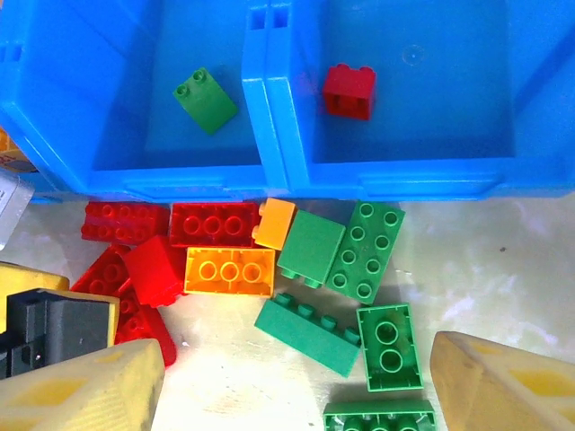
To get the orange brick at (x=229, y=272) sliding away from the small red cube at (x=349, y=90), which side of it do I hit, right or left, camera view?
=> Right
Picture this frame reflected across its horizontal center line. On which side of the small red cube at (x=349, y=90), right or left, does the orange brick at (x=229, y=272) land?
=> Left
